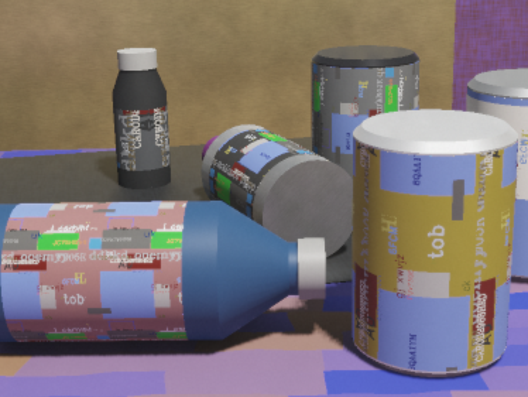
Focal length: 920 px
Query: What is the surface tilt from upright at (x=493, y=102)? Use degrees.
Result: 1°
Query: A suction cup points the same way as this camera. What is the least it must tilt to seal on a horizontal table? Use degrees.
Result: 73°
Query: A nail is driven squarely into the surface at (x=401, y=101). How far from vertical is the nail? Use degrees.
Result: 90°
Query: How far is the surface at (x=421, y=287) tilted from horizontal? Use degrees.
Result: 90°
